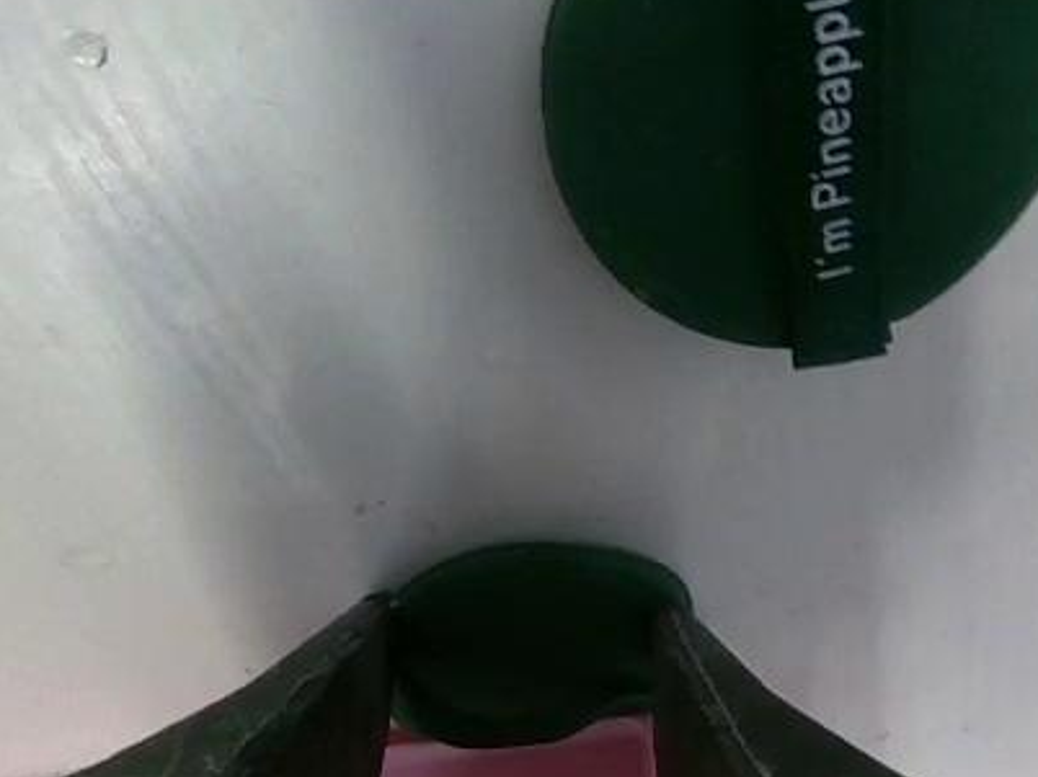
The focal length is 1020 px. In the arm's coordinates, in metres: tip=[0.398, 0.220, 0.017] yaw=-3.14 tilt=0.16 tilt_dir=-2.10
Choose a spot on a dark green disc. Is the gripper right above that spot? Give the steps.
Dark green disc: pixel (530, 618)
Going straight down, the gripper lands at: (517, 623)
Offset right in the image ~ 0.002 m
Offset up in the image ~ 0.005 m
Image right, in the arm's axes = (cos(yaw), sin(yaw)) = (cos(-3.14), sin(-3.14)) = (-1.000, -0.002)
Image up, in the arm's axes = (-sin(yaw), cos(yaw)) = (0.002, -1.000)
Move = offset right * image right + offset up * image up = 0.002 * (-1.000, -0.002) + 0.005 * (0.002, -1.000) = (-0.002, -0.005) m
Goal = tip + move = (0.398, 0.220) + (-0.002, -0.005) = (0.396, 0.215) m
Length of the move = sqrt((-0.002)**2 + (-0.005)**2) = 0.005 m
Lined up (within 0.02 m)? 0.005 < 0.02, so yes
